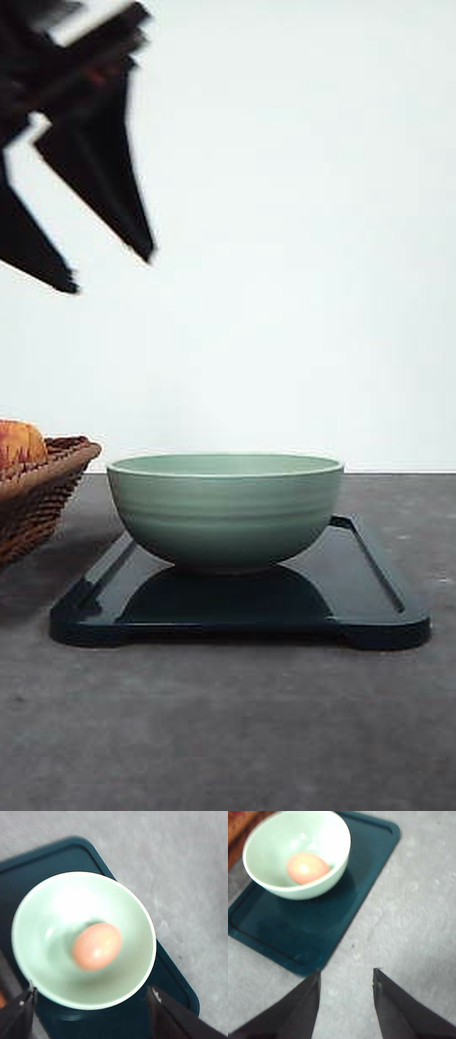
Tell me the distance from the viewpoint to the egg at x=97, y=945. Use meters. ~0.28 m
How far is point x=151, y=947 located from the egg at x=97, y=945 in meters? ~0.05 m
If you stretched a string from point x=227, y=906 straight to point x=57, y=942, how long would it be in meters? ~0.25 m
